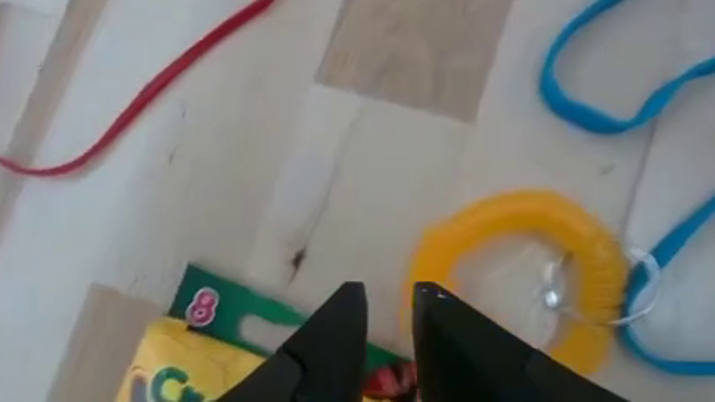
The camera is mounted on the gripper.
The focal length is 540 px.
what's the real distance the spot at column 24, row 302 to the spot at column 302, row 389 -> Roughly 131 millimeters.
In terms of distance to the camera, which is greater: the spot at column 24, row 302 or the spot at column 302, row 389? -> the spot at column 24, row 302
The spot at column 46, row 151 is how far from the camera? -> Maybe 163 millimeters.
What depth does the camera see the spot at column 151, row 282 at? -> The camera is 150 millimeters from the spot at column 151, row 282.
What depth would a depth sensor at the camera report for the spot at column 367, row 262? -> Roughly 143 millimeters.
